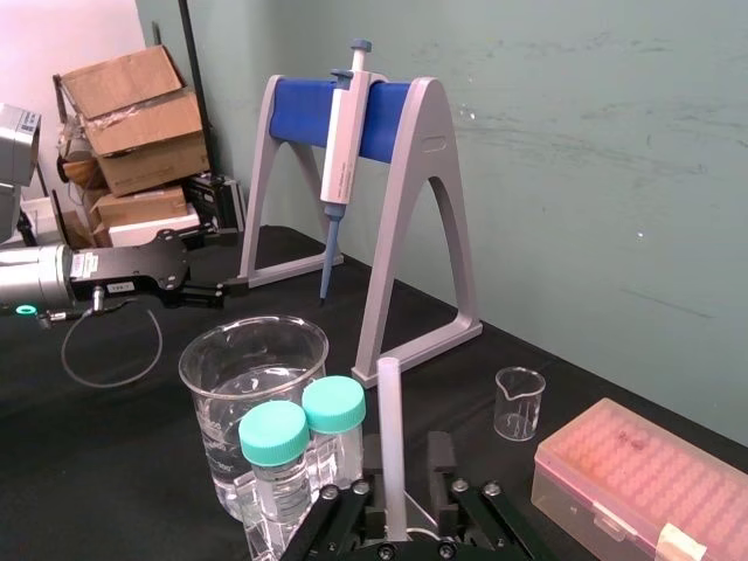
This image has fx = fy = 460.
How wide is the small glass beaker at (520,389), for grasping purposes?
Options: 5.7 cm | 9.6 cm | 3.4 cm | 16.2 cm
3.4 cm
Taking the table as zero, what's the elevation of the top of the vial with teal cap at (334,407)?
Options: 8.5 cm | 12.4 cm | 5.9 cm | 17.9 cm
12.4 cm
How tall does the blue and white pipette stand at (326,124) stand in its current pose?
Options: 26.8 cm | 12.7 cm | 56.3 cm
26.8 cm
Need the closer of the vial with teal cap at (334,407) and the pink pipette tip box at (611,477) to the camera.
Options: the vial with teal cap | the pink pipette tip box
the vial with teal cap
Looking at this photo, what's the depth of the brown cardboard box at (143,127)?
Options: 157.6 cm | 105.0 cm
157.6 cm
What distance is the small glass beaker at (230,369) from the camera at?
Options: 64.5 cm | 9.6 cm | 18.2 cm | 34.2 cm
34.2 cm
